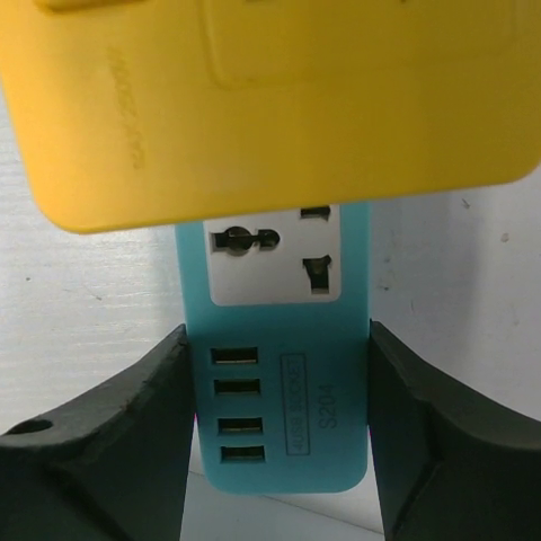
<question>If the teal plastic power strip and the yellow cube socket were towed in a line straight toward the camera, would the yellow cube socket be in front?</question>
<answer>yes</answer>
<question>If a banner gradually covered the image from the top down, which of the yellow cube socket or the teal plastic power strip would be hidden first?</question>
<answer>the yellow cube socket</answer>
